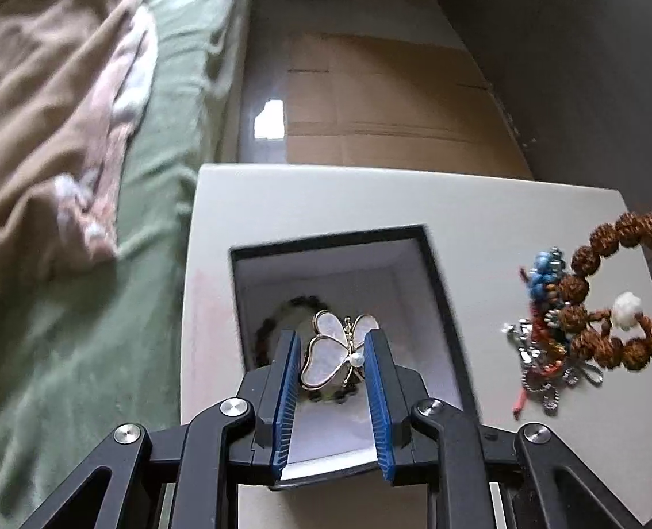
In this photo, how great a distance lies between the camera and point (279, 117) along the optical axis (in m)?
0.846

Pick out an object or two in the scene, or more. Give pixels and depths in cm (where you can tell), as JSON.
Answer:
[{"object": "open black jewelry box", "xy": [433, 281], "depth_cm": 17.6}, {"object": "dark bead bracelet", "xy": [269, 321]}, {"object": "dark wall", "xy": [643, 51]}, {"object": "white butterfly brooch", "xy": [334, 355], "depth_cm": 13.1}, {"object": "white table", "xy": [327, 200], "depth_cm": 24.7}, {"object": "green sheet", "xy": [57, 355], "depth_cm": 18.2}]

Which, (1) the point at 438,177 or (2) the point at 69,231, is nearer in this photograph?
(2) the point at 69,231

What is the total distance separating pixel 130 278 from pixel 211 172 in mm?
97

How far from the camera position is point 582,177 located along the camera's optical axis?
2.214 ft

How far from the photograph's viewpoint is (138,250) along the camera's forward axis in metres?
0.223

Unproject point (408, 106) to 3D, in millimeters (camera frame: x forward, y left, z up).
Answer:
(909, -233, 444)

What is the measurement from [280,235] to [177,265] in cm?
7.9

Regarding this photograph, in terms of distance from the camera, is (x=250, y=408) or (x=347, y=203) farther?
(x=347, y=203)

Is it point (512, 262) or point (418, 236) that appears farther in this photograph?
point (512, 262)

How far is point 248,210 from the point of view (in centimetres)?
23.6

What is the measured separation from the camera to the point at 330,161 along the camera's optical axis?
2.644 feet

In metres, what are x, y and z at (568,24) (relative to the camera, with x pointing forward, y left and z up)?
(0.588, -0.624, 0.608)

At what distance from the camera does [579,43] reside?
57.5cm

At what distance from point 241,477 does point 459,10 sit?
155.6cm

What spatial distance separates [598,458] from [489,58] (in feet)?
3.978

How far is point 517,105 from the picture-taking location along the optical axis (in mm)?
881

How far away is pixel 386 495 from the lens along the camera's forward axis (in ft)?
0.577
